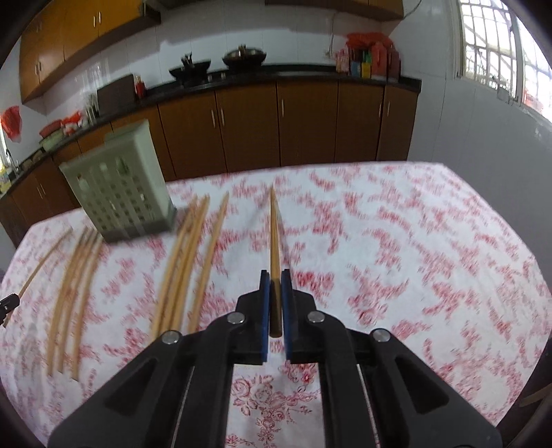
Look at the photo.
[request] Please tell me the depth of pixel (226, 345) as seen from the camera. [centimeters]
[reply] approx. 6.4 cm
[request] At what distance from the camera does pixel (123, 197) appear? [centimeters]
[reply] approx. 21.9 cm
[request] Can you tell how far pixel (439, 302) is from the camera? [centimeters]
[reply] approx. 16.6 cm
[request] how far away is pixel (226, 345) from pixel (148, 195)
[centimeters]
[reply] approx. 23.1 cm
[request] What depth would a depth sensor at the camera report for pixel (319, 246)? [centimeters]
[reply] approx. 24.3 cm
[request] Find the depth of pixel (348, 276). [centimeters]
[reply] approx. 20.7 cm
